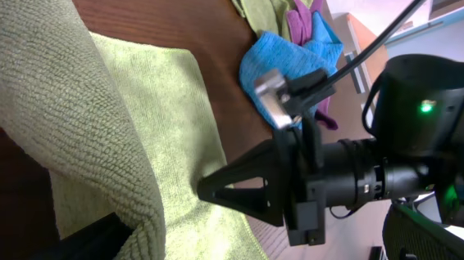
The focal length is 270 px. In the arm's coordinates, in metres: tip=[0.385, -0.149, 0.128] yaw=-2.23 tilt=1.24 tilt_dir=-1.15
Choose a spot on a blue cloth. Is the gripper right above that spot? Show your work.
Blue cloth: pixel (274, 53)
Going straight down, the gripper lands at: (81, 240)
Error right in the image ≈ 0.171 m
Error up in the image ≈ 0.283 m
Image right, in the arm's axes = (cos(yaw), sin(yaw)) = (cos(-2.23), sin(-2.23)) = (-0.612, -0.790)
Image up, in the arm's axes = (-sin(yaw), cos(yaw)) = (0.790, -0.612)
Move = error right × image right + error up × image up = 0.171 × (-0.612, -0.790) + 0.283 × (0.790, -0.612) = (0.119, -0.308) m
New position = tip + move = (0.385, -0.149) + (0.119, -0.308) = (0.504, -0.457) m
Length of the move = √(0.119² + (-0.308)²) = 0.330 m
Lined up (within 0.02 m)? 0.330 ≥ 0.02, so no
